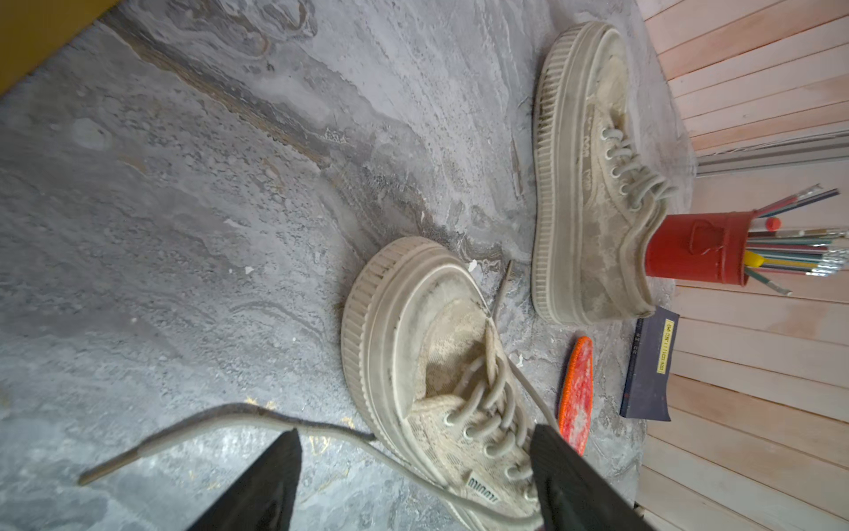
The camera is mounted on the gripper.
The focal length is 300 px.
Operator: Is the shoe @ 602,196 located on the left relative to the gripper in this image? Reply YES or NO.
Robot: NO.
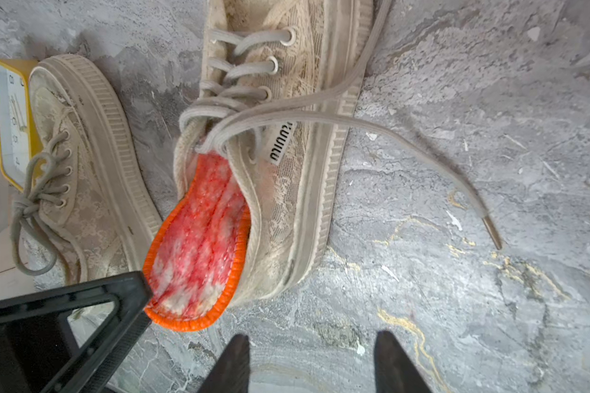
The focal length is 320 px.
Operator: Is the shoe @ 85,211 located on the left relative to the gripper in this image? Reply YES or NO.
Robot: YES.
